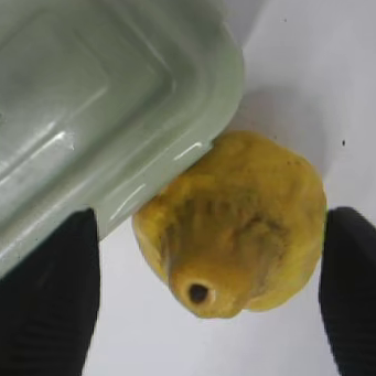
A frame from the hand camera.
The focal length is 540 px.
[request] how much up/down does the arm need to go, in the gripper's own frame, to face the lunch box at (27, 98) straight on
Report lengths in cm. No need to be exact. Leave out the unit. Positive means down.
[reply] -1
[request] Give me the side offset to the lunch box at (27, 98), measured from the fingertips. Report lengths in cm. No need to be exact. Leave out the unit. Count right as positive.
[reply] -6
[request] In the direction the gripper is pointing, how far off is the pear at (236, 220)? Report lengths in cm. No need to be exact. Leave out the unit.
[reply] 6
